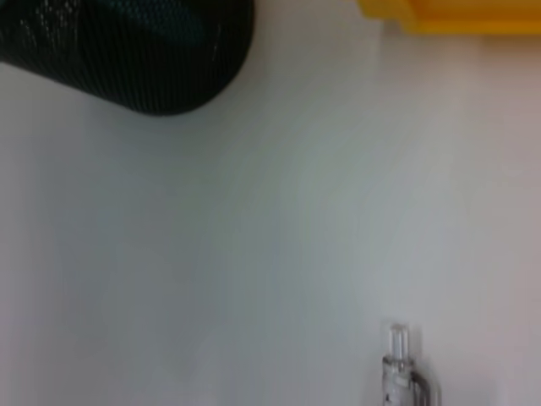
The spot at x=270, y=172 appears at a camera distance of 0.205 m.
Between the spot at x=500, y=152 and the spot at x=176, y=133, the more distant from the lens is the spot at x=176, y=133.
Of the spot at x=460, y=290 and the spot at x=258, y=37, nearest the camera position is the spot at x=460, y=290.
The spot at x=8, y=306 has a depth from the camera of 0.243 m.
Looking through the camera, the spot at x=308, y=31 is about 0.202 m away.
